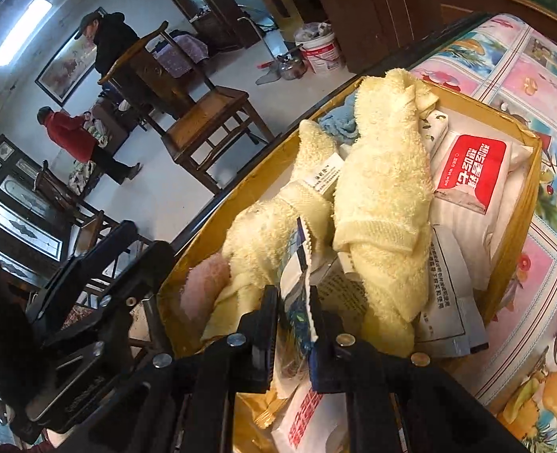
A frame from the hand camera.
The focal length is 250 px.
real distance the surface at (x=396, y=165) to the surface at (x=233, y=49): 12.8 ft
the surface at (x=233, y=49) minus the surface at (x=396, y=165) depth: 9.2 ft
the surface at (x=377, y=280) distance from lens: 0.3 ft
foreground pick, the surface at (x=252, y=67) vs the surface at (x=198, y=183): The surface at (x=198, y=183)
camera depth of the surface at (x=93, y=328): 0.3 ft
camera range to the surface at (x=115, y=105): 9.6 ft
